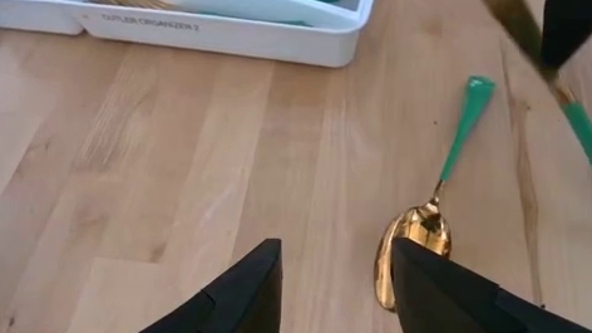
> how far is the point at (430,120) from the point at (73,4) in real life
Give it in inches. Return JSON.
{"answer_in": 12.2}
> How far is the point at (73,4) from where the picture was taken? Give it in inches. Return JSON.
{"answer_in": 13.7}
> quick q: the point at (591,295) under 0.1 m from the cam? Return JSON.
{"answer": false}
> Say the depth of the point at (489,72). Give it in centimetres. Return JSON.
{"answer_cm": 32.9}
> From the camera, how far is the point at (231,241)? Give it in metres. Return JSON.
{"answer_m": 0.269}
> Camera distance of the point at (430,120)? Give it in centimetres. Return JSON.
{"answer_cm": 30.9}
